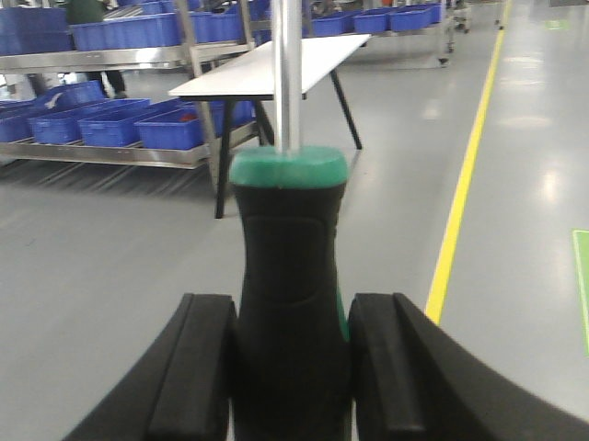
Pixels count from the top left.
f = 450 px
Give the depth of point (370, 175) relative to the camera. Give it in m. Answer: Looks like 2.612 metres.
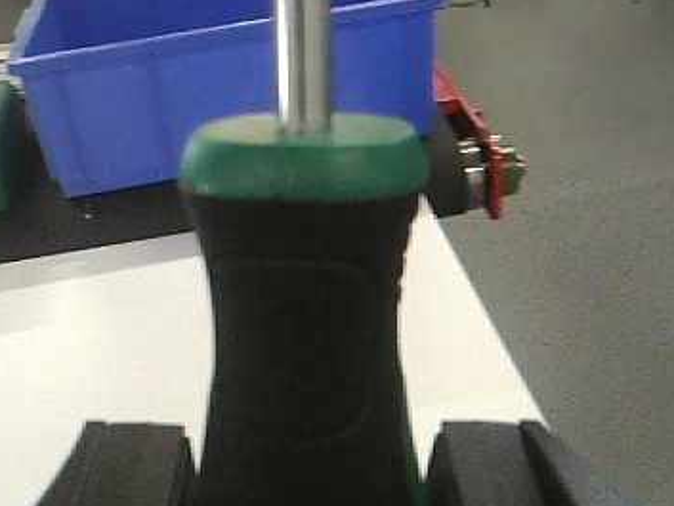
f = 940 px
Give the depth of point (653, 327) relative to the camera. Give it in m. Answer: Looks like 1.994 metres.
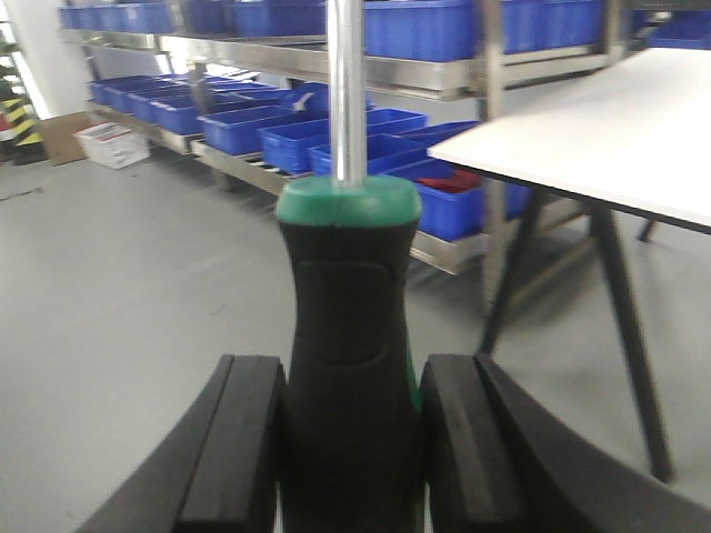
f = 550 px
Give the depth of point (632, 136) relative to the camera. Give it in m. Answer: Looks like 1.244 metres.
